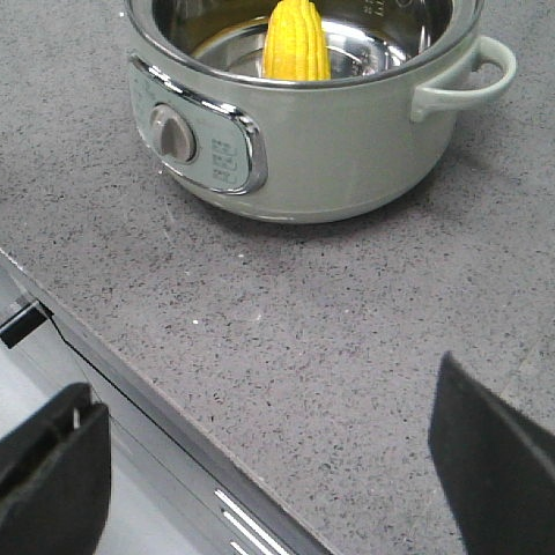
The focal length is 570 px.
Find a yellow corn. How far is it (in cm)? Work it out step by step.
Position in the image: (296, 41)
Edge pixels: (265, 41), (325, 41)
Size in the image = 325 - 265 = 60 px
Real size ≈ 4.4 cm
Depth = focal length * real size / size in the image = 570 * 4.4 / 60 = 41.8 cm
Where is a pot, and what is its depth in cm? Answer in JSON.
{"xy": [317, 163], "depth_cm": 35.5}
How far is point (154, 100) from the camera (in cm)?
36.5
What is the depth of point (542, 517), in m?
0.074
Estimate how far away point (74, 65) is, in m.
0.560
